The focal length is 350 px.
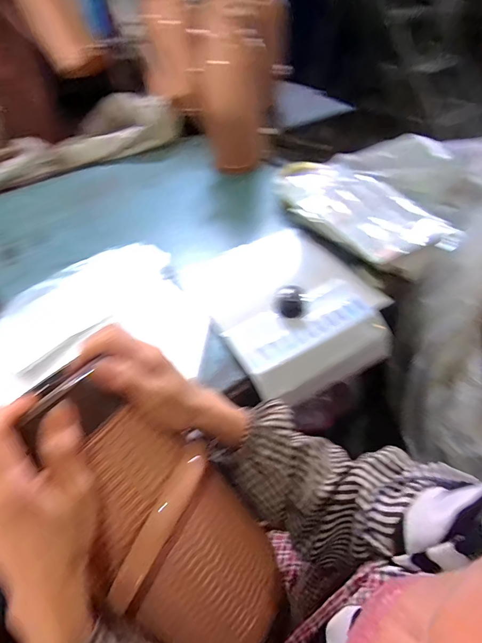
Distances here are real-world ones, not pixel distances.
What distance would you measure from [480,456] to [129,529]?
462 mm

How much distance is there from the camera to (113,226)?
89.4 cm

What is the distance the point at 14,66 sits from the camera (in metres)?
1.16

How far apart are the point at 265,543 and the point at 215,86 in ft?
3.24

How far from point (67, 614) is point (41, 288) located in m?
0.55

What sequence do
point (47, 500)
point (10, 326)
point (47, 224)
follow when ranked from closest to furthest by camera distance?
1. point (47, 500)
2. point (10, 326)
3. point (47, 224)

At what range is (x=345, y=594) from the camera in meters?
0.27

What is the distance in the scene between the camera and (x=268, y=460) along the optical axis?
34.6cm

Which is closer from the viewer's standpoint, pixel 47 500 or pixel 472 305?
pixel 47 500

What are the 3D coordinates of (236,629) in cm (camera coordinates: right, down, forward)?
(-0.4, 28.2, 31.7)

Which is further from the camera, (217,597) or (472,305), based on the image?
(472,305)

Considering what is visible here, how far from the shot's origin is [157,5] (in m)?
1.06

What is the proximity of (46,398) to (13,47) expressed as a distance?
4.662ft

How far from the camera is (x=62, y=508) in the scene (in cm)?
23.4

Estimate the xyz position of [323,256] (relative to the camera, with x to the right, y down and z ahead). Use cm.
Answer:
(16.4, -12.8, 68.6)

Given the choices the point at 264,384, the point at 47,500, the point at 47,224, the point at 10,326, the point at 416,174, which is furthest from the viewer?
the point at 416,174

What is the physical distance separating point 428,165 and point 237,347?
2.448 feet

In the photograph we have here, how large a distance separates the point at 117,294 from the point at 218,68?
24.60 inches

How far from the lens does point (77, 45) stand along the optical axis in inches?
43.09

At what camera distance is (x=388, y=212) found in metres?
0.74

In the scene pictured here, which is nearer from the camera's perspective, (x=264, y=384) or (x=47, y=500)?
(x=47, y=500)

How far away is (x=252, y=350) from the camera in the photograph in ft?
1.86

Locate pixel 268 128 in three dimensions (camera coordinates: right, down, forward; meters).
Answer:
(0.087, -0.596, 1.072)
